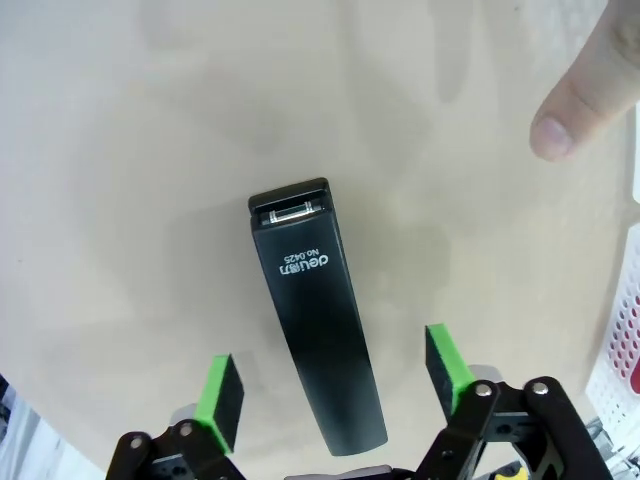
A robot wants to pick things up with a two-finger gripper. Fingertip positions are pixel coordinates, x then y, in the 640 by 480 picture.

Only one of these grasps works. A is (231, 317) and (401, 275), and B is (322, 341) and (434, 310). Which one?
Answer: A

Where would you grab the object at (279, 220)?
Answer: [[265, 334], [380, 302]]

